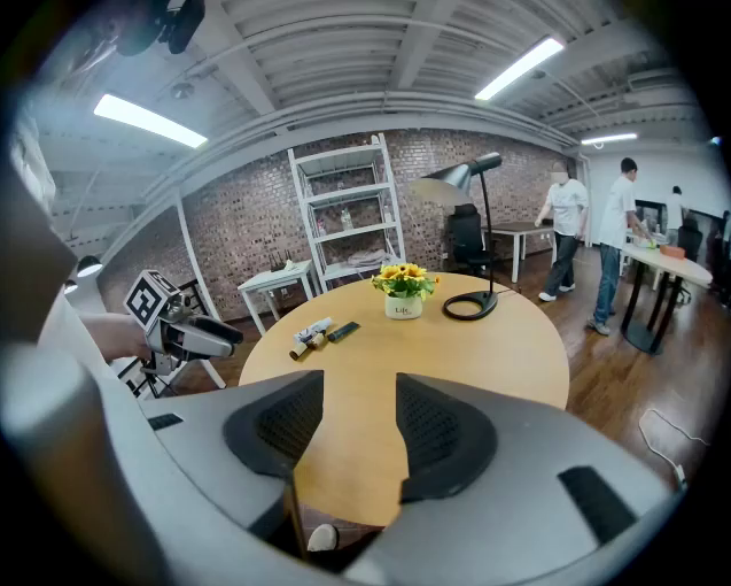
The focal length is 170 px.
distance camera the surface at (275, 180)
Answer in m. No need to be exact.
2.0
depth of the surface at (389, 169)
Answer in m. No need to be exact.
1.6
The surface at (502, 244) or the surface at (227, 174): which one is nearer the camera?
surface at (227, 174)
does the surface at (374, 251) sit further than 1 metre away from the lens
yes
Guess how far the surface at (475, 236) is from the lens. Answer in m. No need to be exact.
2.1
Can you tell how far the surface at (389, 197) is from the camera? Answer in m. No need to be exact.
2.2
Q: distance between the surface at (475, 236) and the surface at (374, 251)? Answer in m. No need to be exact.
1.5
